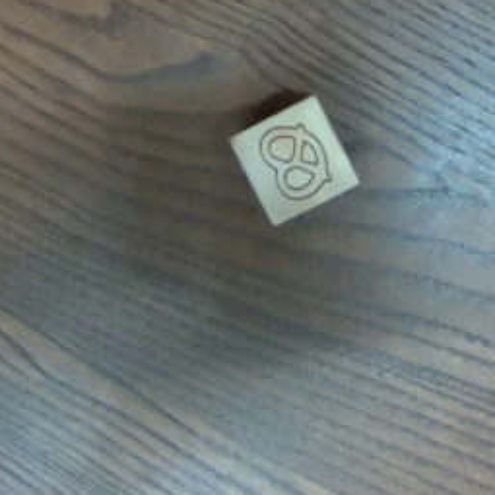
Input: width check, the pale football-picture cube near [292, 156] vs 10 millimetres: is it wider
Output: yes
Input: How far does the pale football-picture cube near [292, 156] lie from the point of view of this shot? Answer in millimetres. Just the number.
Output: 190
